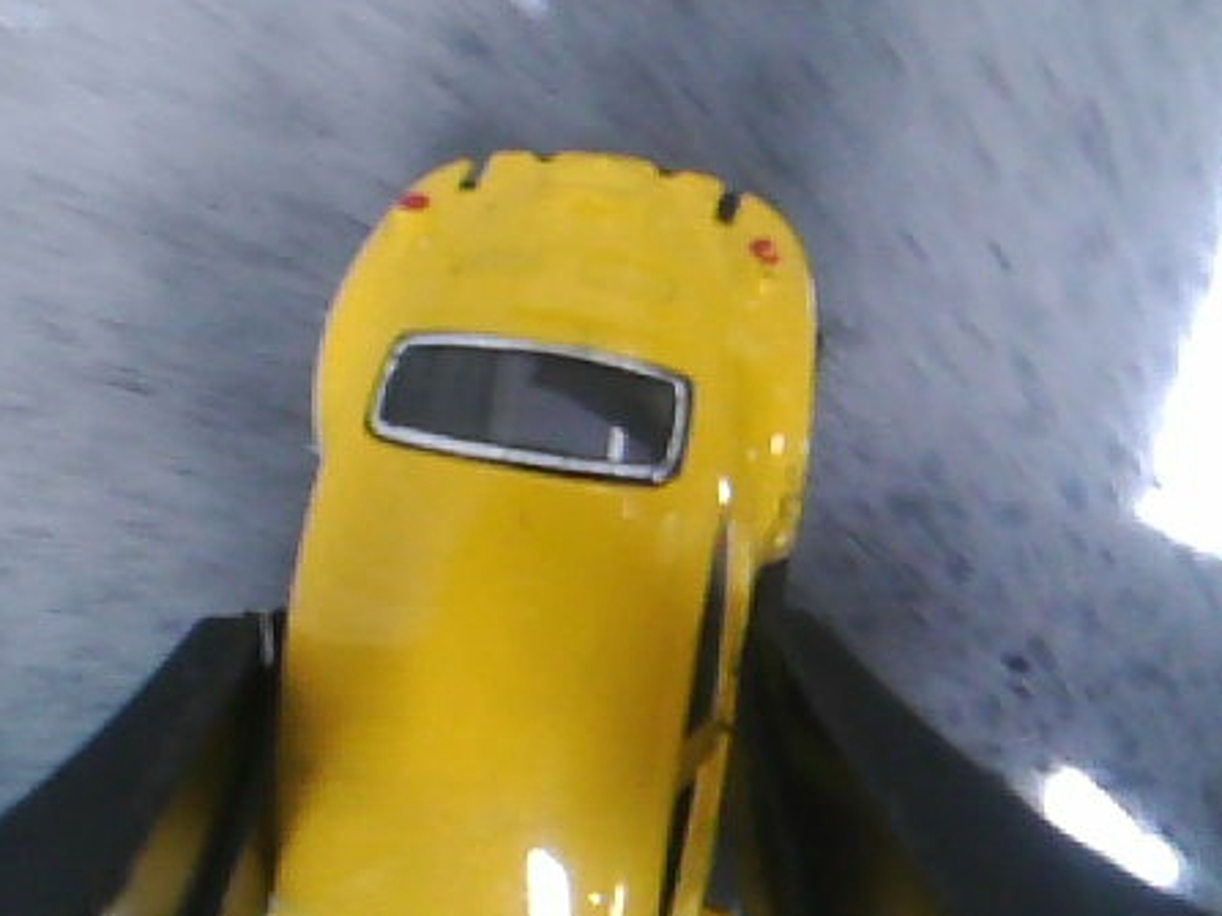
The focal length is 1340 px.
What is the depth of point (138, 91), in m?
0.176
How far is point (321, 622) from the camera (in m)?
0.110
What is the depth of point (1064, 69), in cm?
14.3
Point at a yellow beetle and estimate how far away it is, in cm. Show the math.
Position in the image: (567, 365)
Endpoints: (292, 614), (734, 665)
Apparent size = sqrt((734 - 292)**2 + (665 - 614)**2) = 445 px
Actual size ~ 3.7 cm
Depth = focal length * actual size / apparent size = 1340 * 3.7 / 445 = 11.1 cm
